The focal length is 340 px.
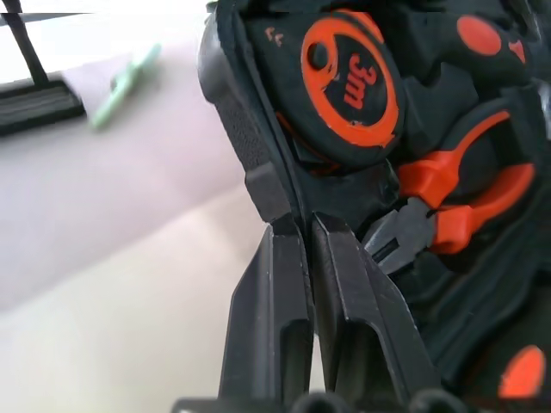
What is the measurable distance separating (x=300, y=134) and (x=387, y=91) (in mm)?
50

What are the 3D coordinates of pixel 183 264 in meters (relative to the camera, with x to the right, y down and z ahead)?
(-0.054, 0.033, 0.201)

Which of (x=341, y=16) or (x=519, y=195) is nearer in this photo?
(x=341, y=16)

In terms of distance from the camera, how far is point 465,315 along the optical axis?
0.459 feet

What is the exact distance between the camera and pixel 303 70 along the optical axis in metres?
0.107

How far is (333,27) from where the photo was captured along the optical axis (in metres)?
0.117

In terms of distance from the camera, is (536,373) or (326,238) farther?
(536,373)

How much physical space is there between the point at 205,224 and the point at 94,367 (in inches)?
4.04

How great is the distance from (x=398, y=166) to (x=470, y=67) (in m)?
0.065

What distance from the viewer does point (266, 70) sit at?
0.323 feet

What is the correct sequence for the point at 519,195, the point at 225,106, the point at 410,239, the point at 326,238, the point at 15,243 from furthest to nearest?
the point at 15,243 → the point at 519,195 → the point at 410,239 → the point at 225,106 → the point at 326,238

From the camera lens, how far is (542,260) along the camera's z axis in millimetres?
156

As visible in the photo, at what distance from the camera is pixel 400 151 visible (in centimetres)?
14.5

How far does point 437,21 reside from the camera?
14.9 centimetres

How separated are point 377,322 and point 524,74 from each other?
0.605 ft

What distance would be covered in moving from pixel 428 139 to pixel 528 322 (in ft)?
0.292

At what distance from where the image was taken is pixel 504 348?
0.444ft

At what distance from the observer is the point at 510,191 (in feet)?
0.511

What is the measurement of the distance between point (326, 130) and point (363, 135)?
20 mm

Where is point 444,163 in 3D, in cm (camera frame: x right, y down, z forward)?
(7.1, -1.9, 14.2)

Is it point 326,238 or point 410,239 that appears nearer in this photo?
point 326,238

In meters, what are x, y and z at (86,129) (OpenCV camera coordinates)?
(-0.186, -0.079, 0.333)

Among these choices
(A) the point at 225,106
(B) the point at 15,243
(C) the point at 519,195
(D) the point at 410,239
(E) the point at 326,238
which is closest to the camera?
(E) the point at 326,238
